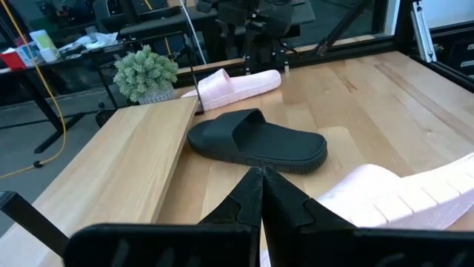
Is the gap between the fingertips and the black slide at (x=235, y=138) smaller than 200 mm?
No.
sideways + vertical offset from gripper axis to the pale pink slide at (x=420, y=201)
A rough figure will do.
I'd say 130 mm to the right and 55 mm down.
Determine if the end effector, advanced 50 mm along its pointing direction, would still be short of the pale pink slide at (x=420, y=201).
Yes.
